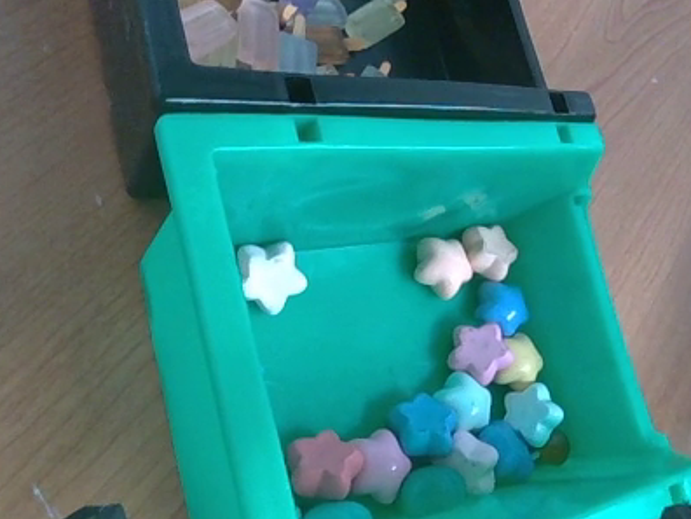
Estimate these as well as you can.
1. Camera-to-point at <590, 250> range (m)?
approx. 0.251 meters
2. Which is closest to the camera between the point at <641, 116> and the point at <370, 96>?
the point at <370, 96>
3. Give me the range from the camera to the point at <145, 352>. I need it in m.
approx. 0.209 meters
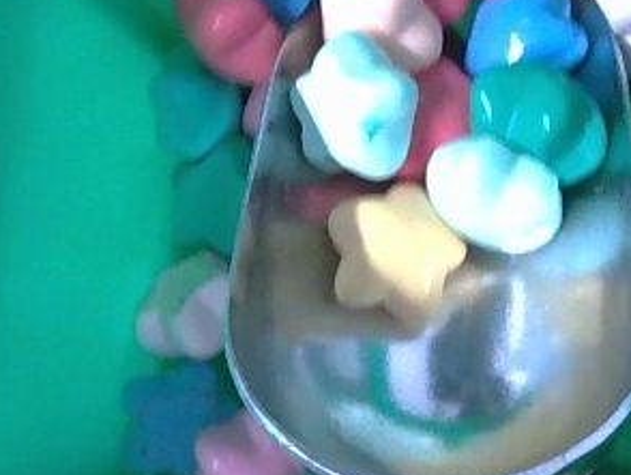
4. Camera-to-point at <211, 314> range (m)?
approx. 0.158 meters
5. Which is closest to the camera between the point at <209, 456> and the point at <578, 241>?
the point at <578, 241>
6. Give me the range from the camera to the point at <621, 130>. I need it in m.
approx. 0.127 meters
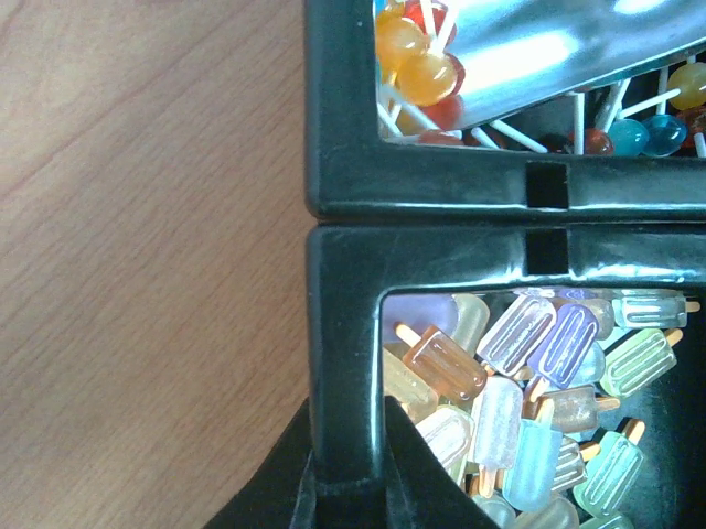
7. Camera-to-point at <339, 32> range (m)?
approx. 0.062 meters
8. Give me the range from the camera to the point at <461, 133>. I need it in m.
approx. 0.134 meters
